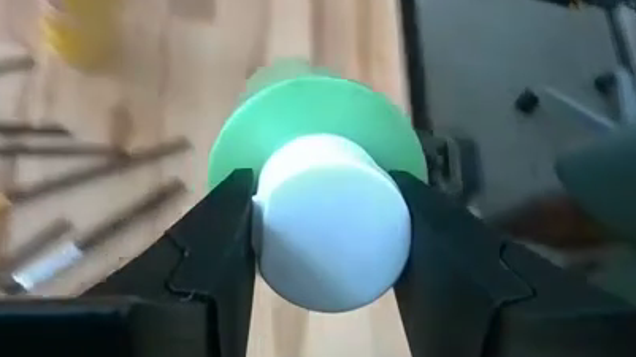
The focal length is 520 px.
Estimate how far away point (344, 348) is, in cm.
38.5
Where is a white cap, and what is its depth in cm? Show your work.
Position in the image: (332, 227)
Edge pixels: (254, 223), (409, 223)
Size in the image = 409 − 254 = 155 px
Actual size ≈ 2.7 cm
Distance from the camera = focal length × actual size ÷ size in the image = 520 × 2.7 ÷ 155 = 9.1 cm
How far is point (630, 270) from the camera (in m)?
0.896
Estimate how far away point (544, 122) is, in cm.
166.7
